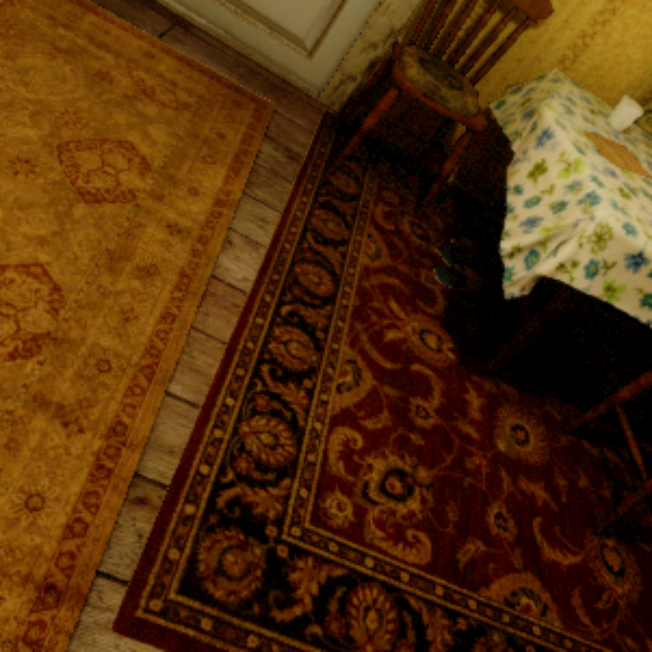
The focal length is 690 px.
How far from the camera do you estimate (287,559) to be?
1.87 m

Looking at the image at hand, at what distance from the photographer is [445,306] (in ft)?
9.42

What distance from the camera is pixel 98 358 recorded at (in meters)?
1.95

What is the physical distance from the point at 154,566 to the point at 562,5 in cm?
274

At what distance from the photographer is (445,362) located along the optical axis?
8.67 feet

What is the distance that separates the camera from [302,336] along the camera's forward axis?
7.74ft

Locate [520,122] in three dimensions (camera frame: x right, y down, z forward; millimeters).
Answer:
(802, -837, 2676)

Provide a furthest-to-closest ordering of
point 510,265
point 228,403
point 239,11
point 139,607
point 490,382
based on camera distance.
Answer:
point 239,11 → point 490,382 → point 510,265 → point 228,403 → point 139,607

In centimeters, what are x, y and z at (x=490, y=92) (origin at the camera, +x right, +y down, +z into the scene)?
(83, -118, 326)

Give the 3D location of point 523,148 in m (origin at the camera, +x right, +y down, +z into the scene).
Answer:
(0.76, -0.68, 2.50)

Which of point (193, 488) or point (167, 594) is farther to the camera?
point (193, 488)

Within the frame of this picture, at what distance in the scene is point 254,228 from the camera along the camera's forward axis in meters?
2.60

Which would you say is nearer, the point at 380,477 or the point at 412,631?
the point at 412,631

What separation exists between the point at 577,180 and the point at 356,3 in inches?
61.7

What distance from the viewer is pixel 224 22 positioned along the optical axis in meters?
3.32

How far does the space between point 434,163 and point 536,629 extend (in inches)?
89.6

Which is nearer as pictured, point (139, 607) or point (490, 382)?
point (139, 607)

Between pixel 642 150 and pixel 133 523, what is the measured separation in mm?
2410

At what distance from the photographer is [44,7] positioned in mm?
2768

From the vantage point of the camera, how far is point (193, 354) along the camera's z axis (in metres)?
2.12

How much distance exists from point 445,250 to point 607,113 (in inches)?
38.9

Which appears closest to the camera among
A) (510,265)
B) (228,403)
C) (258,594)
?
(258,594)

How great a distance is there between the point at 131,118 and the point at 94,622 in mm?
1697
